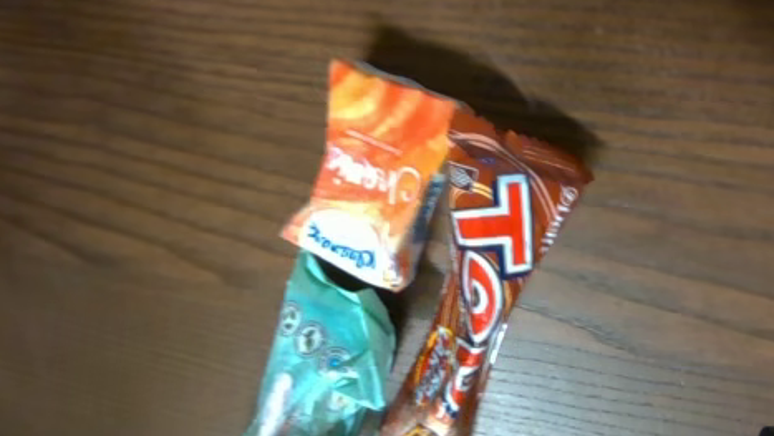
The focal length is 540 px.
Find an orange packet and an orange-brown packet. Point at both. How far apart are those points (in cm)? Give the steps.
Orange packet: at (360, 226), depth: about 19.1 cm
Orange-brown packet: at (514, 179), depth: about 18.0 cm
Offset across the image: about 5.6 cm
Depth offset = 19.1 - 18.0 = 1.1 cm
Straight-line distance = sqrt(offset across the image^2 + depth offset^2) = sqrt(5.6^2 + 1.1^2) = 5.7 cm
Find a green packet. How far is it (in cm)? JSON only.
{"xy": [320, 406], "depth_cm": 21.0}
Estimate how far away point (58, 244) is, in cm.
27.6
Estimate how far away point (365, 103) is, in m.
0.184
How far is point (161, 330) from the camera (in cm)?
27.2
